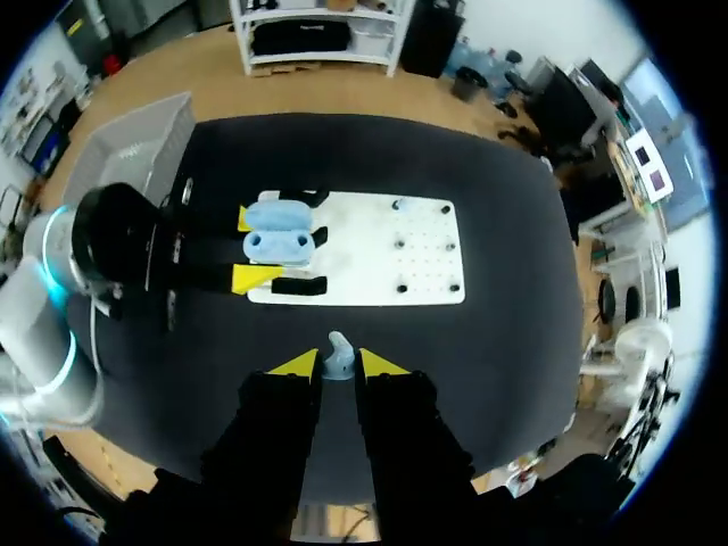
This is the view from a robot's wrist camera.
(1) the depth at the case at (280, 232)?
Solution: 161 millimeters
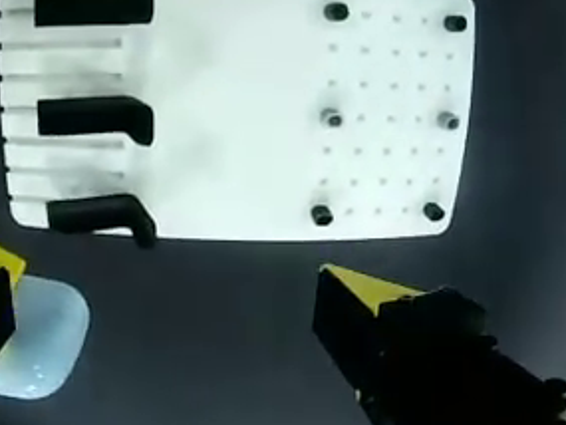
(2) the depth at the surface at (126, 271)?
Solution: 268 millimeters
